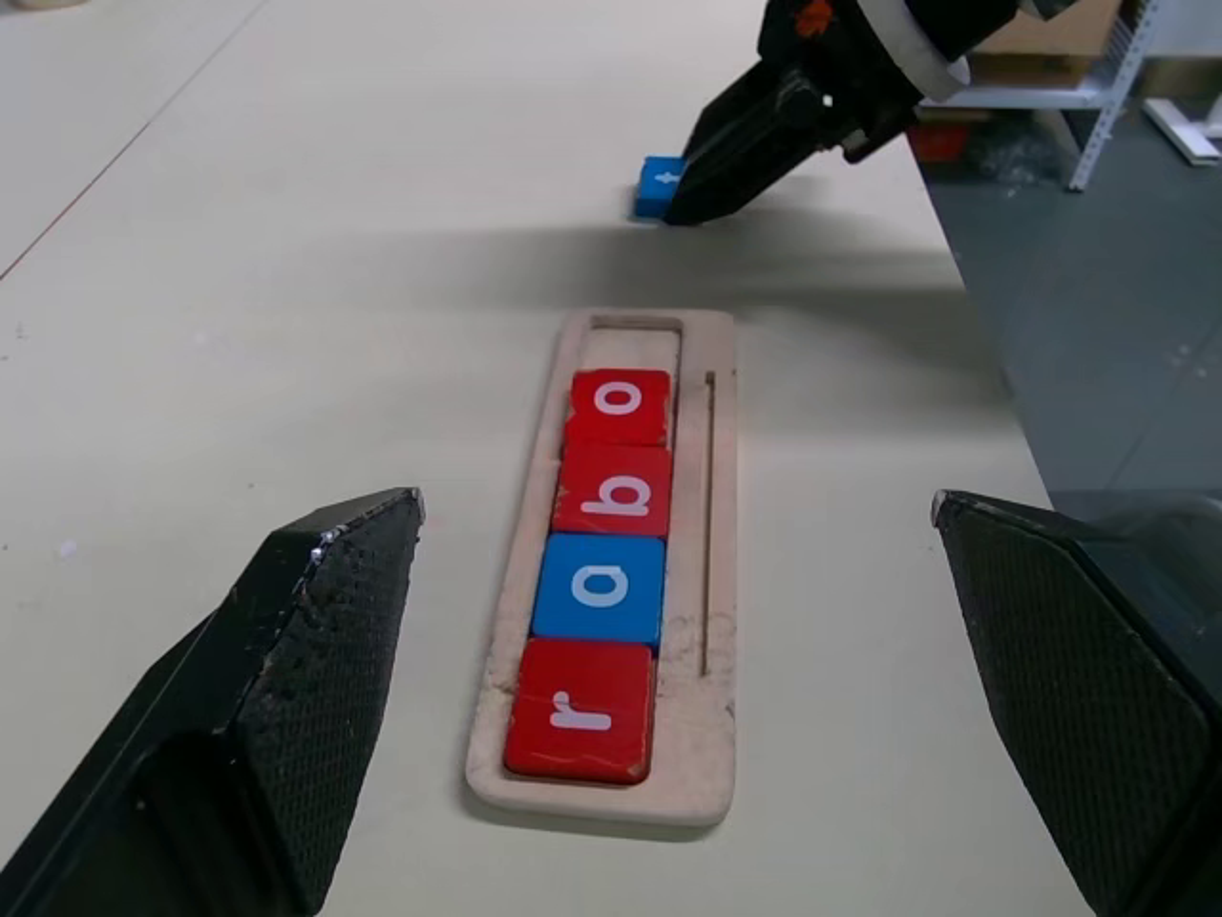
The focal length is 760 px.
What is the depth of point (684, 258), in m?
0.30
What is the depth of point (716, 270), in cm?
29.2
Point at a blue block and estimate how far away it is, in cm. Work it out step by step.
Pixel: (600, 581)
Endpoints: (540, 582), (662, 593)
Span in pixels = √((662 − 540)² + (593 − 582)²) = 122 px
Real span ≈ 3.1 cm
Distance = focal length × real span ÷ span in pixels = 760 × 3.1 ÷ 122 = 19.3 cm
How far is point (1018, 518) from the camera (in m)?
0.09
